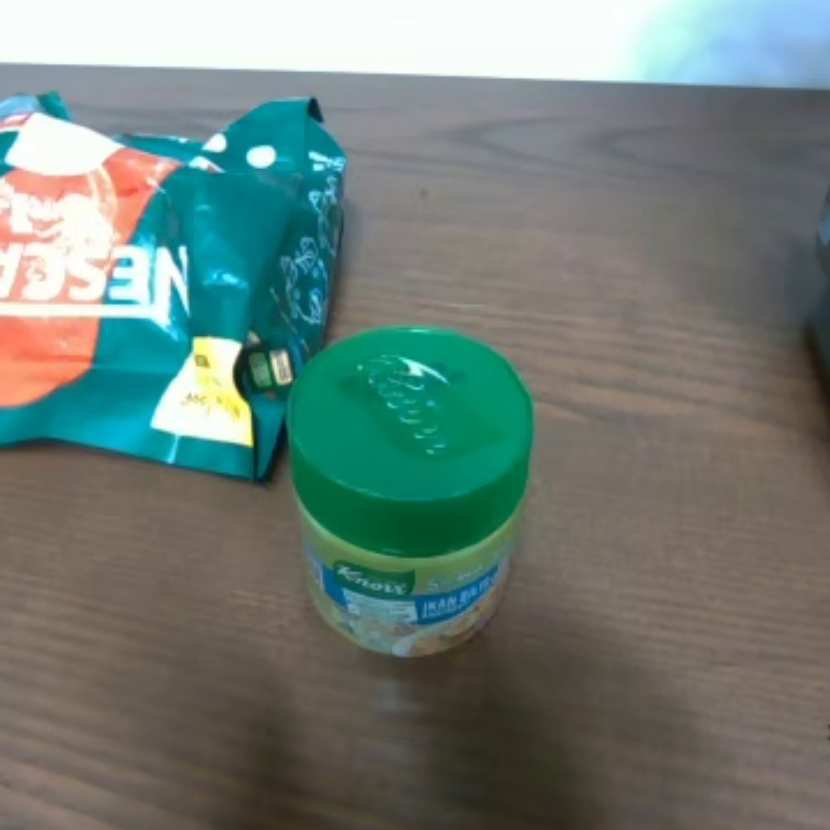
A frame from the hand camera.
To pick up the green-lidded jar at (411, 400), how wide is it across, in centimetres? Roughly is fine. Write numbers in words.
Six centimetres.
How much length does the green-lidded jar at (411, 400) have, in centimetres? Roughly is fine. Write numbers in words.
Ten centimetres.
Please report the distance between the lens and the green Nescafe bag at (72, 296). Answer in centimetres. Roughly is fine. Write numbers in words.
Twenty-nine centimetres.
